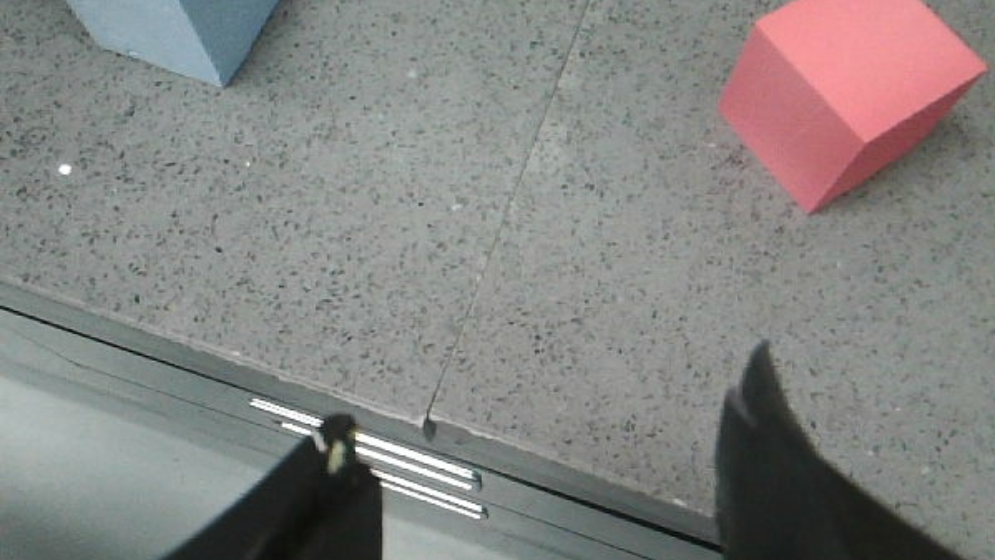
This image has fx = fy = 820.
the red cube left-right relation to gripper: Right.
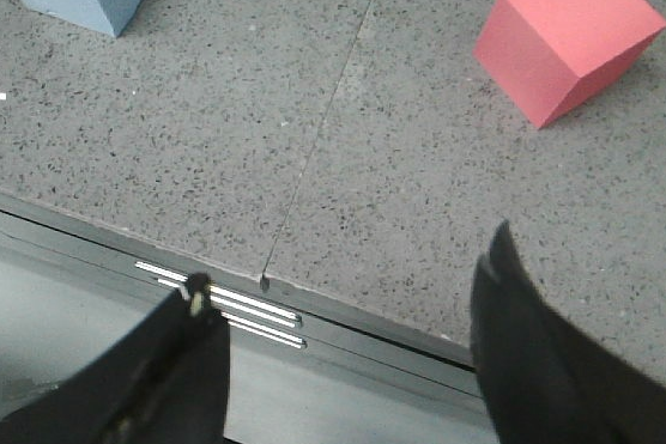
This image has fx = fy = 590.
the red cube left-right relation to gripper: Right.
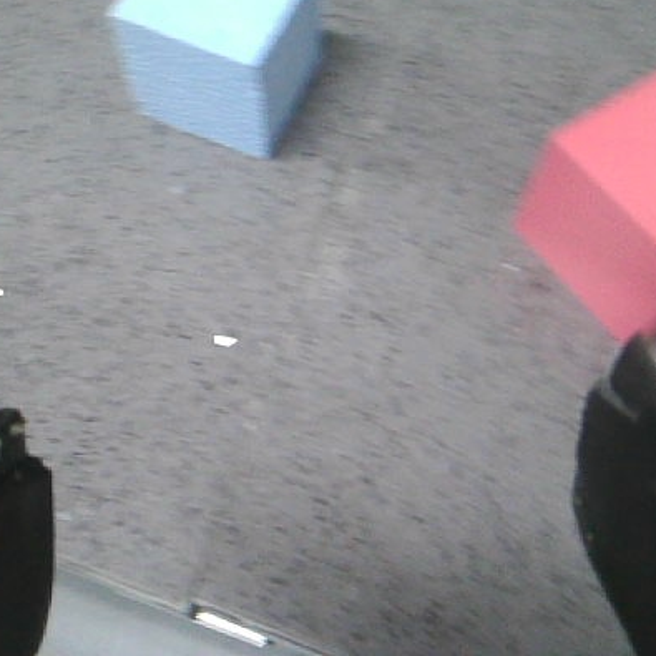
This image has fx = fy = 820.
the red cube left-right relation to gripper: Right.
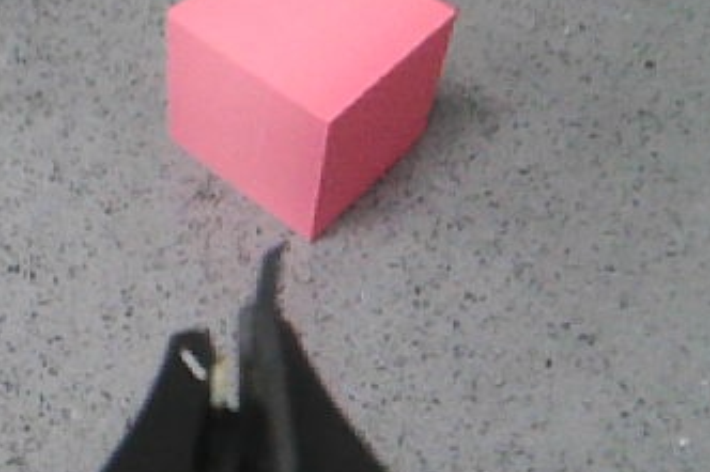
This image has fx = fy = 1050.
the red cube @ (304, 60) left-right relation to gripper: Right.
